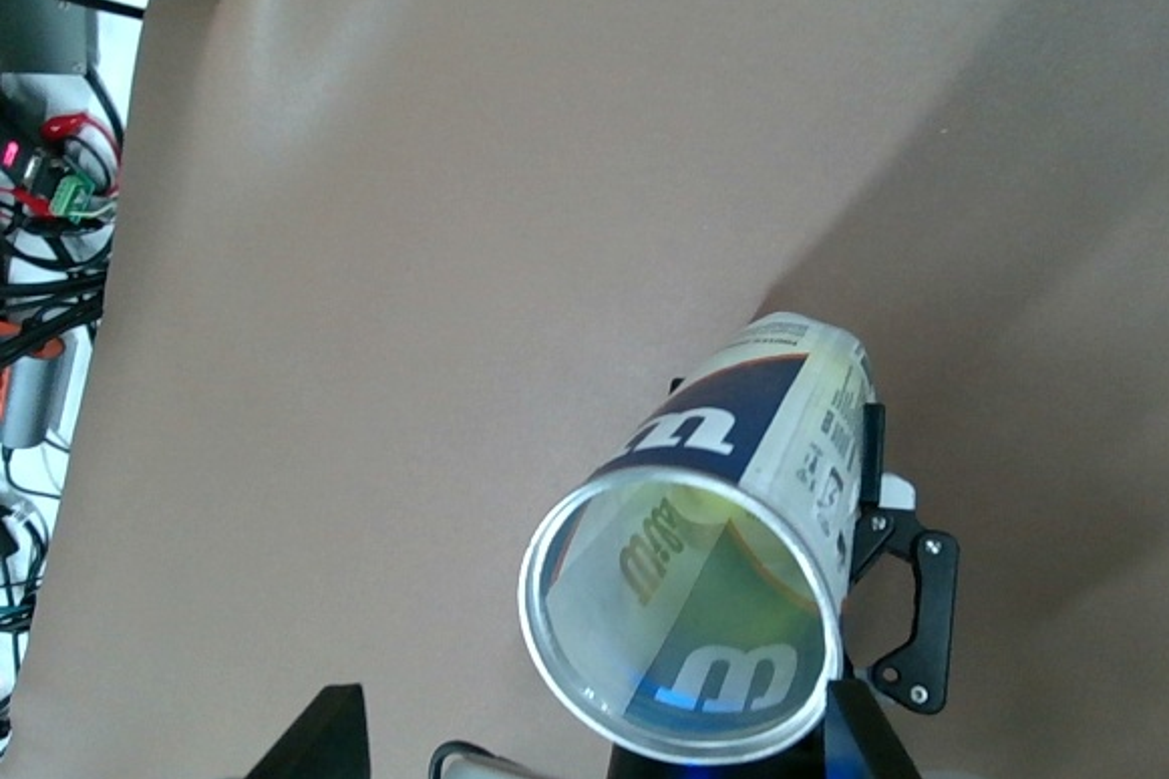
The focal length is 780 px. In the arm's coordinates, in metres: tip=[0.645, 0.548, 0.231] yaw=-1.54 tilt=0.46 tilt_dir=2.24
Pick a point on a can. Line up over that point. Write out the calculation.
Can: at (687, 578)
Going straight down, the gripper lands at: (691, 545)
Gap right in the picture ≈ 0.001 m
Gap up in the picture ≈ -0.007 m
Picture right, in the arm's axes = (cos(yaw), sin(yaw)) = (cos(-1.54), sin(-1.54)) = (0.031, -1.000)
Picture up, in the arm's axes = (-sin(yaw), cos(yaw)) = (1.000, 0.031)
Move = gap right · picture right + gap up · picture up = 0.001 · (0.031, -1.000) + (-0.007) · (1.000, 0.031) = (-0.007, -0.001) m
New position = tip + move = (0.645, 0.548) + (-0.007, -0.001) = (0.638, 0.547) m
Distance to move = √((-0.007)² + (-0.001)²) = 0.007 m
Lined up before the move (within 0.02 m)? 0.007 < 0.02, so yes
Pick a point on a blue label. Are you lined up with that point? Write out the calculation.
Blue label: at (713, 423)
Going straight down, the gripper lands at: (691, 545)
Gap right in the picture ≈ 0.008 m
Gap up in the picture ≈ 0.043 m
Picture right, in the arm's axes = (cos(yaw), sin(yaw)) = (cos(-1.54), sin(-1.54)) = (0.031, -1.000)
Picture up, in the arm's axes = (-sin(yaw), cos(yaw)) = (1.000, 0.031)
Move = gap right · picture right + gap up · picture up = 0.008 · (0.031, -1.000) + 0.043 · (1.000, 0.031) = (0.043, -0.007) m
New position = tip + move = (0.645, 0.548) + (0.043, -0.007) = (0.688, 0.541) m
Distance to move = √(0.043² + (-0.007)²) = 0.044 m
Lined up (within 0.02 m)? 0.044 ≥ 0.02, so no
